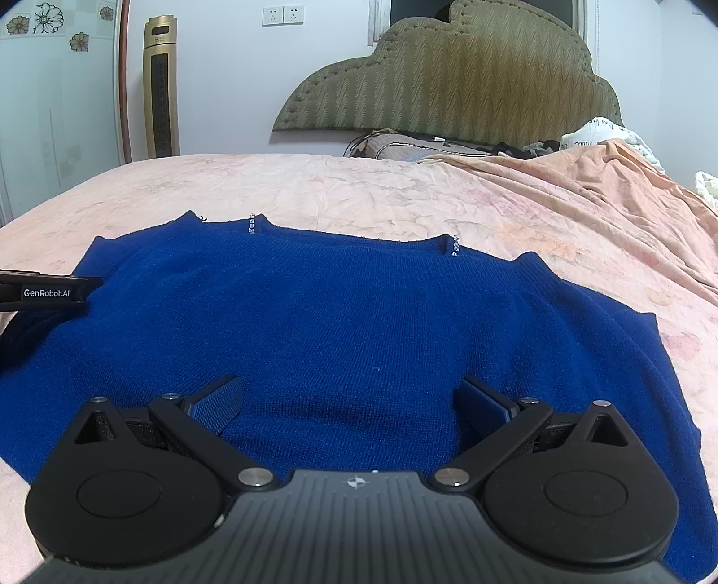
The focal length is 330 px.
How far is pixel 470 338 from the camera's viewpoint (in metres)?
0.18

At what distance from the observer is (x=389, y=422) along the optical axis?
5.23 inches

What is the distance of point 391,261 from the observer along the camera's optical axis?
253mm

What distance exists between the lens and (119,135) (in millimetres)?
1101

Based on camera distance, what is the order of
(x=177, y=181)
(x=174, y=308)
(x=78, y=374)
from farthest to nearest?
(x=177, y=181), (x=174, y=308), (x=78, y=374)

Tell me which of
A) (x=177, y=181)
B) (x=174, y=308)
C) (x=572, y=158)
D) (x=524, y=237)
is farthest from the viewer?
(x=572, y=158)

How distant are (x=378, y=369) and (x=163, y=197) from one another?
1.276 ft

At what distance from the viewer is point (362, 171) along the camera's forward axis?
502 mm

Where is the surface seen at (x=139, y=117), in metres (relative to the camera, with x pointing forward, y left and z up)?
(1.112, 0.976, 0.829)

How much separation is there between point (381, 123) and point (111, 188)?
43.21 inches

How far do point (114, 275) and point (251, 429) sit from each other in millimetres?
186

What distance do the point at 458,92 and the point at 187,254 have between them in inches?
54.28

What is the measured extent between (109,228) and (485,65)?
1480 millimetres

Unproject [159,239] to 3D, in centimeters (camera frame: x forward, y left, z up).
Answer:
(26.1, 17.6, 5.5)

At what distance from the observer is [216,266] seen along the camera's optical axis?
0.23 meters

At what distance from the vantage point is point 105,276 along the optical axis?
212 mm

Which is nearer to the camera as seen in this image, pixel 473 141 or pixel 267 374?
pixel 267 374

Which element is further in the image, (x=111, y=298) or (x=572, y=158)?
(x=572, y=158)

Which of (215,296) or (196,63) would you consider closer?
(215,296)

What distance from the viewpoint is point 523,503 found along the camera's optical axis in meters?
0.05

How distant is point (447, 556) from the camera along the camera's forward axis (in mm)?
38

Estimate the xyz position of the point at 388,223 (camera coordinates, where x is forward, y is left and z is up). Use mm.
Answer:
(326, -33, 77)
